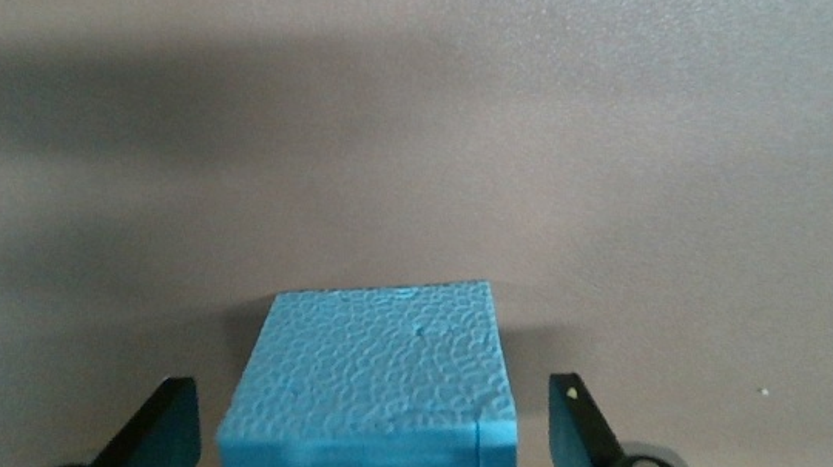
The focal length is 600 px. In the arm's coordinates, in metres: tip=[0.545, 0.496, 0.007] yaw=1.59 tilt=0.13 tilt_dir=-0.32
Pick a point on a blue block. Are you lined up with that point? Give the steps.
Blue block: at (369, 403)
Going straight down, the gripper lands at: (379, 365)
Error right in the picture ≈ 0.002 m
Error up in the picture ≈ 0.023 m (measured parallel to the ground, though from here the point appears below the landing spot)
Picture right, in the arm's axes = (cos(yaw), sin(yaw)) = (cos(1.59), sin(1.59)) = (-0.019, 1.000)
Picture up, in the arm's axes = (-sin(yaw), cos(yaw)) = (-1.000, -0.019)
Move = error right · picture right + error up · picture up = 0.002 · (-0.019, 1.000) + 0.023 · (-1.000, -0.019) = (-0.023, 0.002) m
Goal = tip + move = (0.545, 0.496) + (-0.023, 0.002) = (0.522, 0.498) m
Distance to move = √((-0.023)² + 0.002²) = 0.023 m
Lined up (within 0.02 m)? 0.023 ≥ 0.02, so no
